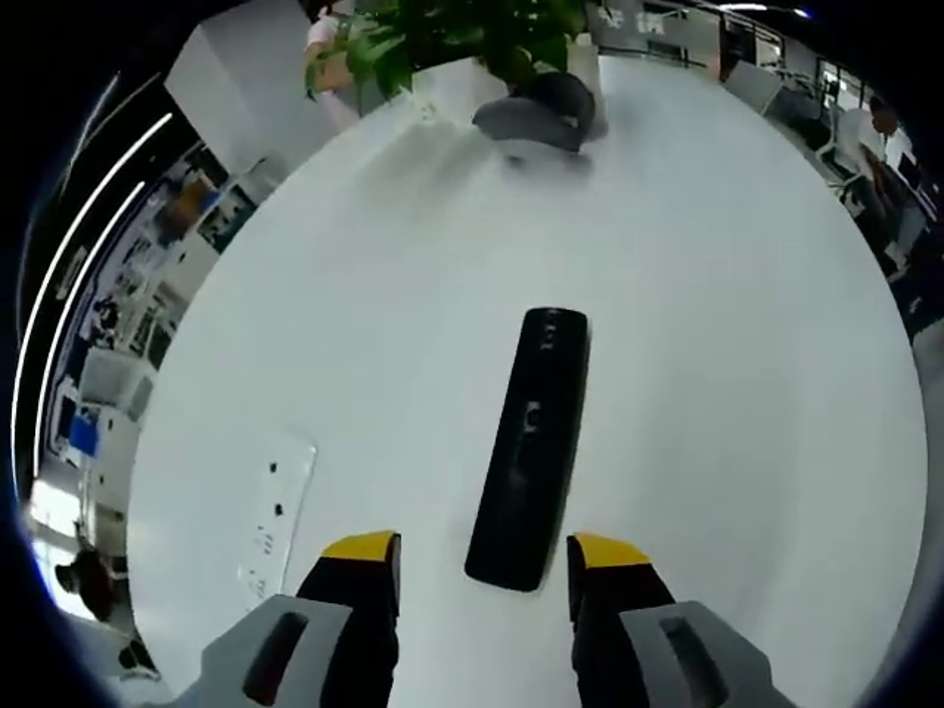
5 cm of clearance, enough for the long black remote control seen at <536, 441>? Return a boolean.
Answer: True
